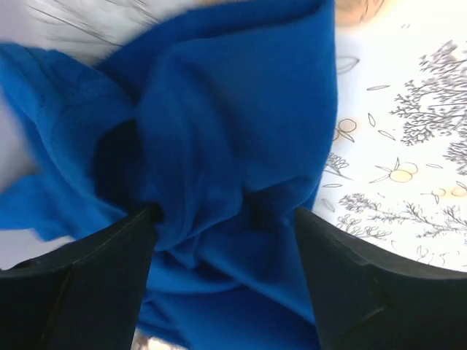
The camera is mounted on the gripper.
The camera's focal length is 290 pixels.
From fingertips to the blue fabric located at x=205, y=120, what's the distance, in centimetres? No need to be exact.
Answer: ~5 cm.
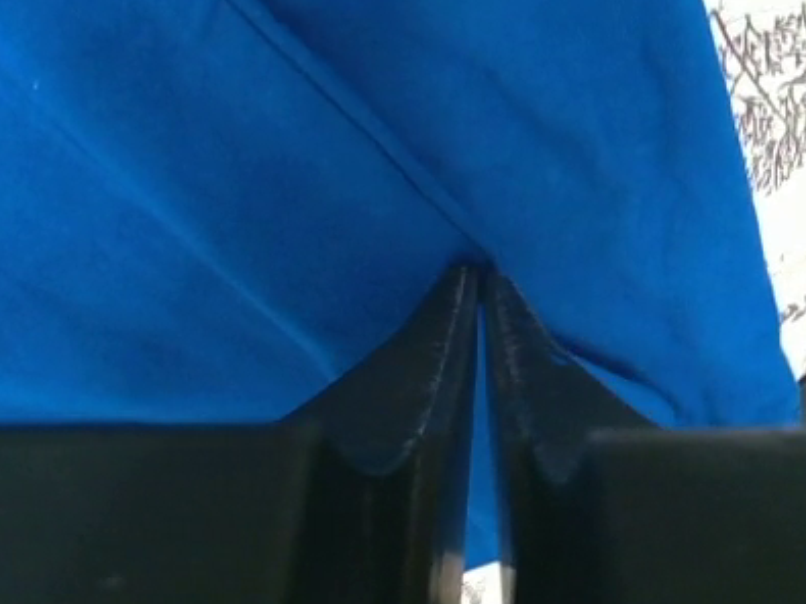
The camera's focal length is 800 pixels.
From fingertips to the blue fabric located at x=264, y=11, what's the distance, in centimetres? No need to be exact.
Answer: ~7 cm.
